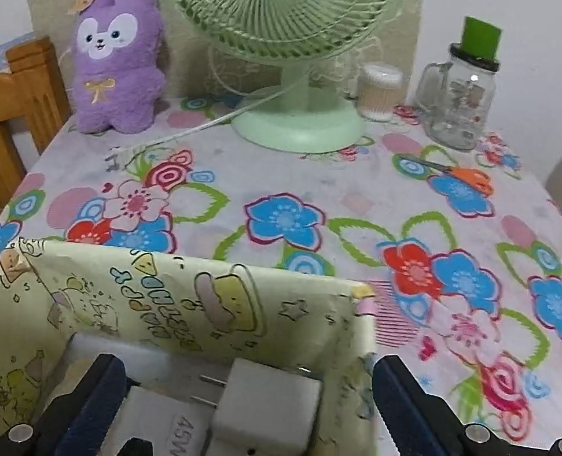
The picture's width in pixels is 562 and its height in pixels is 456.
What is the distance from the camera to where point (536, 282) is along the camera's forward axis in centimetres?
28.6

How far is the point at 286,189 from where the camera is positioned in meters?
0.35

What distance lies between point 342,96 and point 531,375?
0.46 metres

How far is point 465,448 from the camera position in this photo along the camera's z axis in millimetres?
63

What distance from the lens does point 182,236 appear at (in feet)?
0.97

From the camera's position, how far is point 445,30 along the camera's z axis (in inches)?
18.16

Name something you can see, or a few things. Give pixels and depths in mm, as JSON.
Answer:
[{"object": "yellow box", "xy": [192, 307], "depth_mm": 168}]

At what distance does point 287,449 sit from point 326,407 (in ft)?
0.10

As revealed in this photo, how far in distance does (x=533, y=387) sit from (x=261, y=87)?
512 mm

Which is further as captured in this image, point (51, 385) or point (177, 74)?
point (177, 74)

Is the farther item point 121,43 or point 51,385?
point 121,43

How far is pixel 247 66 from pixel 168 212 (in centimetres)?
29.8

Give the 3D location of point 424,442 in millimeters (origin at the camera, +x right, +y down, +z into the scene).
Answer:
(37, 51, 71)

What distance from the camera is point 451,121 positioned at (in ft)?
1.41

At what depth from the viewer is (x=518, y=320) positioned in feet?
0.83

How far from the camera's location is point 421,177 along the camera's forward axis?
1.283ft

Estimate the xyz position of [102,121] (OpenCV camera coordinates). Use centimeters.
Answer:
(-23.4, -14.9, 41.9)

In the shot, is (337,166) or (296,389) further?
(337,166)
